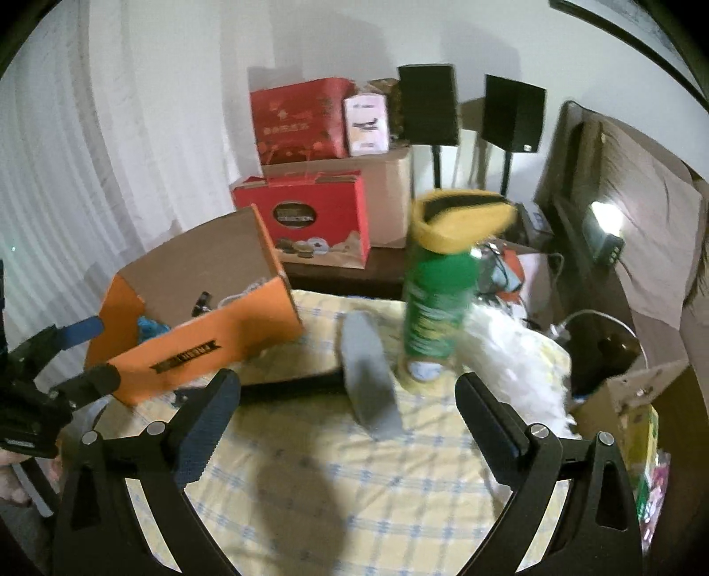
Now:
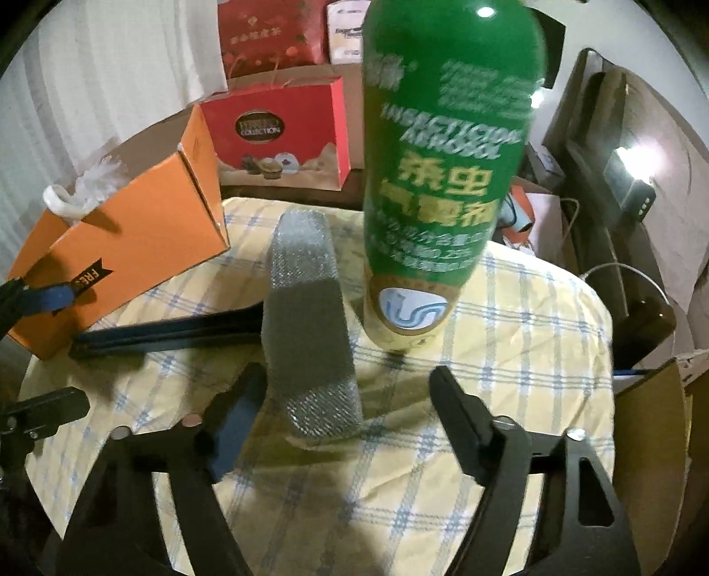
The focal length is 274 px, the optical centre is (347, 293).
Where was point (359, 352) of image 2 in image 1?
[396, 395]
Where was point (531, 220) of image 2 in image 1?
[520, 281]
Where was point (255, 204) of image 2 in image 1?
[314, 298]
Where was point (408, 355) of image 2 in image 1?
[423, 394]
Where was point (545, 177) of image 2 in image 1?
[535, 236]
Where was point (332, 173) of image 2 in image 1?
[356, 254]
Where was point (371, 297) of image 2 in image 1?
[404, 365]
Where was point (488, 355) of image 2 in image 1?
hidden
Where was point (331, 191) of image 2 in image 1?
[356, 269]
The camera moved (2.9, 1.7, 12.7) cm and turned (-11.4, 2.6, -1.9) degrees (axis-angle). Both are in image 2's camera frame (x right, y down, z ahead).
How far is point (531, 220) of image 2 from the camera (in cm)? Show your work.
In image 1: (520, 281)
Lens distortion: too large to triangulate
Depth ≈ 45.9 cm
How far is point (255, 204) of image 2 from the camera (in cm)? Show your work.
In image 1: (314, 298)
Lens distortion: too large to triangulate
Depth ≈ 25.0 cm
